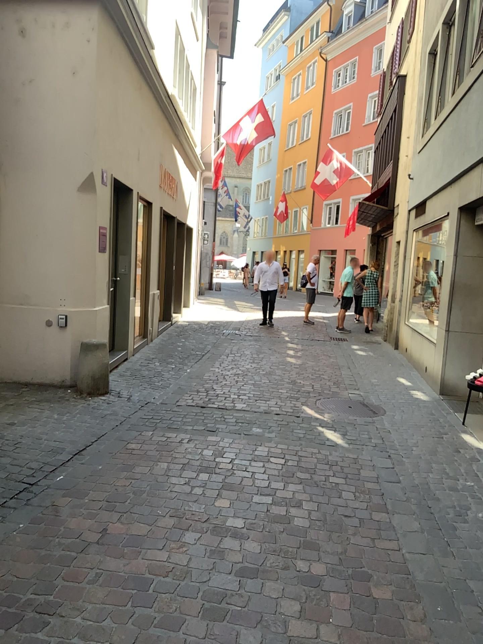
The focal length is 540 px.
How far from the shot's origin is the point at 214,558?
257 centimetres

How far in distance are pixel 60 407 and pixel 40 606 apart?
2.86 meters

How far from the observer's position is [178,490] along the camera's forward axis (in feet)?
10.9

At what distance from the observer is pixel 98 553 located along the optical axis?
255 centimetres

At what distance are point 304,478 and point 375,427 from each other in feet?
4.81

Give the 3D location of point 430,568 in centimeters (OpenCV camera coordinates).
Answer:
(93, 123, 266)

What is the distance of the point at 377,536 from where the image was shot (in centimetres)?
294

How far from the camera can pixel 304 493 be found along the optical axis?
11.2 feet

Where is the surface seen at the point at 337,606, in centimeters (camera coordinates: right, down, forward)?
(40, 122, 229)

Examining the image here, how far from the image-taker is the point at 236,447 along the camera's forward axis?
418 cm

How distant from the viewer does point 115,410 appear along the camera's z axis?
4965 millimetres

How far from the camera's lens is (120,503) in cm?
310

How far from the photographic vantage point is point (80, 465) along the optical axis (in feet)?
11.9

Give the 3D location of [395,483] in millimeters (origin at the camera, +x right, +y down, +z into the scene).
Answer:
(1046, 1118, 3703)

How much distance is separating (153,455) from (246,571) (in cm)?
157
